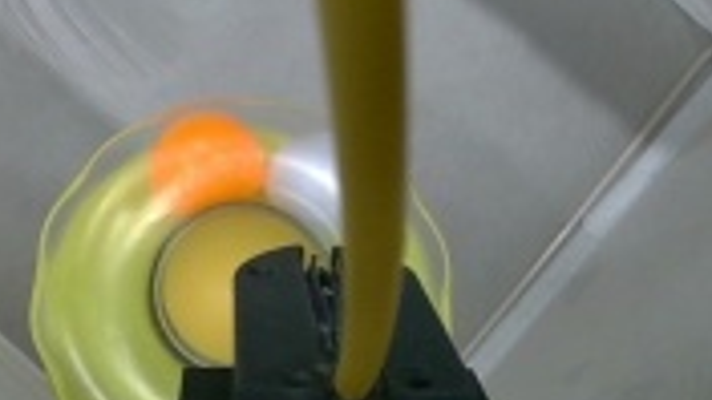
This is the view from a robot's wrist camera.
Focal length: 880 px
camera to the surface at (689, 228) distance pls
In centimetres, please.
28.3 cm.

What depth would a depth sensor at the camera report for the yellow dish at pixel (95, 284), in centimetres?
16.6 cm.

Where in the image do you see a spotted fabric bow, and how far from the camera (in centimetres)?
Spotted fabric bow not visible.

